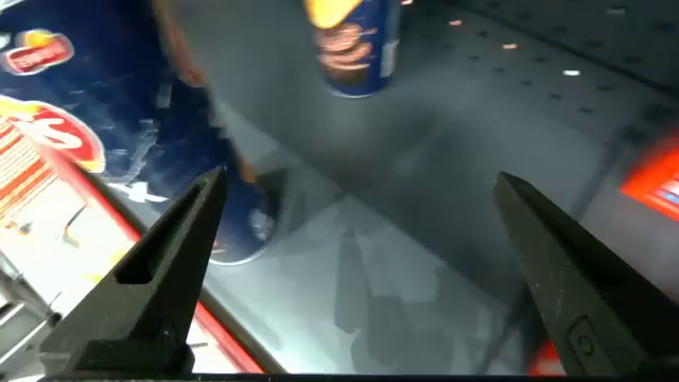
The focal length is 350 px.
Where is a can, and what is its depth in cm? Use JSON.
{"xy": [354, 22], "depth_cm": 26.2}
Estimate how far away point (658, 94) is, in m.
0.238
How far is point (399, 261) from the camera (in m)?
0.258
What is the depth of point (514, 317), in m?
0.236
